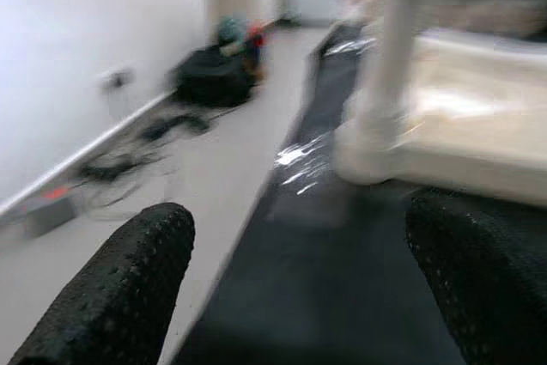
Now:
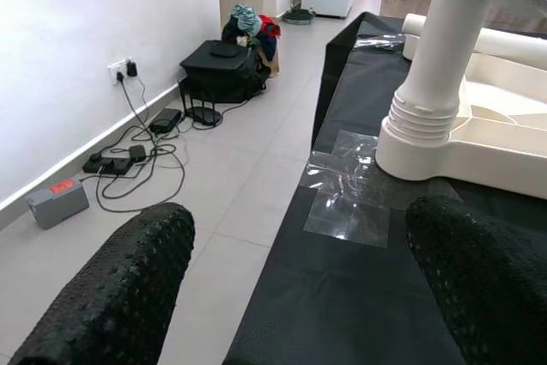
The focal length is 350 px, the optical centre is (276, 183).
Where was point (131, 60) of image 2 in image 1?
[121, 70]
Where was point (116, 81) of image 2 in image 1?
[106, 90]
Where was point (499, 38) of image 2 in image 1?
[450, 45]
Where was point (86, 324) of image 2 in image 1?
on the gripper
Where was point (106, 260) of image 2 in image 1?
on the gripper
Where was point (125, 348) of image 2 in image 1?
on the gripper
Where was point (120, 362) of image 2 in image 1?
on the gripper
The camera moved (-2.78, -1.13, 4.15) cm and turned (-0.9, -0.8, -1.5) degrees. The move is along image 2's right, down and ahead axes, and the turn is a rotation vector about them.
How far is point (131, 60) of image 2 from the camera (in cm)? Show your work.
In image 1: (121, 70)
Lens distortion: small
Without the rotation = (121, 70) rotated by (0.9, 0.8, 1.5) degrees = (129, 61)
Parallax in x = 129 - 131 = -2 px, too small to triangulate
Depth by eye ~ 151.5 cm
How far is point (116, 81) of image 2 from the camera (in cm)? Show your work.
In image 1: (106, 90)
Lens distortion: small
Without the rotation = (106, 90) rotated by (0.9, 0.8, 1.5) degrees = (114, 80)
Parallax in x = 114 - 116 = -2 px, too small to triangulate
Depth by eye ~ 146.8 cm
